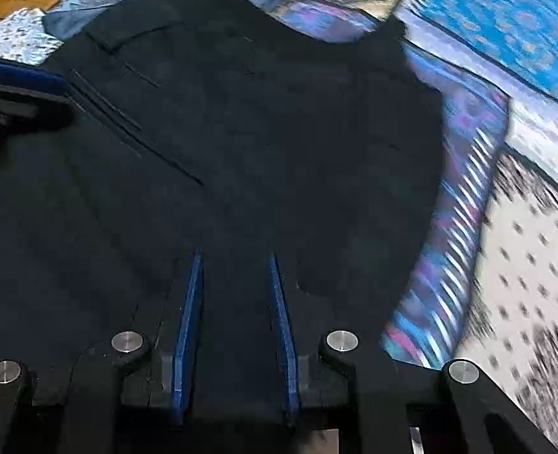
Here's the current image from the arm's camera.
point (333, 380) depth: 0.073 meters.
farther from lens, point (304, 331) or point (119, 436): Point (304, 331).
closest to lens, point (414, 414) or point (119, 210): Point (414, 414).
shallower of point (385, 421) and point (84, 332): Point (385, 421).
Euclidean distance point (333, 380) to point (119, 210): 0.112 meters.
